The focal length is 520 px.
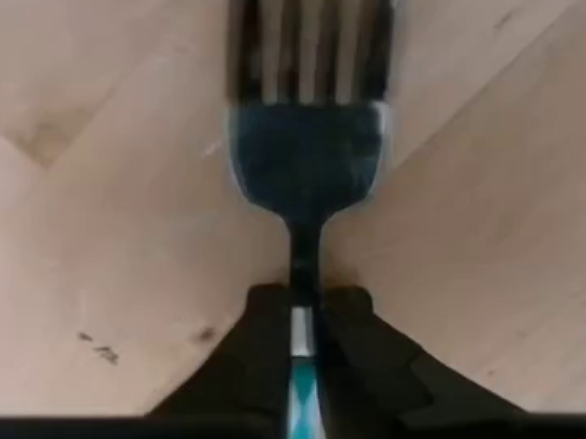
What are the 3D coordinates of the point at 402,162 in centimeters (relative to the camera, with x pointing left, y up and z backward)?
(-1.9, 1.0, -9.6)

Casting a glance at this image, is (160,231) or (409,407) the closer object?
(409,407)

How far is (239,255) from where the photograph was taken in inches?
3.97

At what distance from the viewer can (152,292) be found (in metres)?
0.103

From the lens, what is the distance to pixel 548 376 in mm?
111

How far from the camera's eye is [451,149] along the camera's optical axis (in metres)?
0.095

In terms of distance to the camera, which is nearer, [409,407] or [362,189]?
[409,407]

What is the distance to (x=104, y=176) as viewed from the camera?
95 mm

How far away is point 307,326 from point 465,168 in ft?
0.136

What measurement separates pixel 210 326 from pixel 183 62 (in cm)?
5.2

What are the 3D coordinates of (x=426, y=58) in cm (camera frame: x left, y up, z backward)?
(-2.2, 2.7, -9.0)

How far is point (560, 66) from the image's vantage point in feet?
0.300

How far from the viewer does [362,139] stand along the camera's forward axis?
0.094 m

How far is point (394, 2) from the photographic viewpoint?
3.44 inches

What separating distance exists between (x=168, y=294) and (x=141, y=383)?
0.023 metres

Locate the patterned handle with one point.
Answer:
(299,351)

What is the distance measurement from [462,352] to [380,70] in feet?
0.192

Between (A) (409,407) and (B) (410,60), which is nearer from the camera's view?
(A) (409,407)
